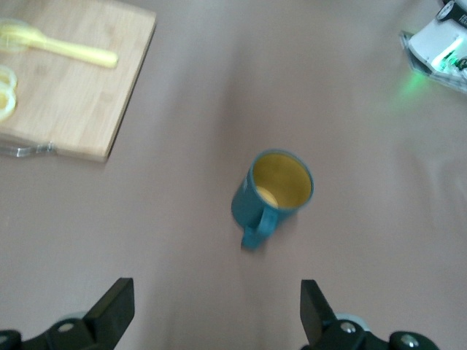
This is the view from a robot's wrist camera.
Operator: To help a person at the camera spot the cup, should I tell them it's right or left of the handle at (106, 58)?
Robot: right
Operator: In image coordinates where y increases downward, which object has the smaller y value: the cup or the handle?
Robot: the handle
Operator: With x increasing toward the image's left edge, which of the cup or the handle has the larger x?
Robot: the handle
Operator: For a loop over y counting up from 0 in top-left-origin pixel coordinates, which is reached first, the handle or the cup?
Robot: the handle
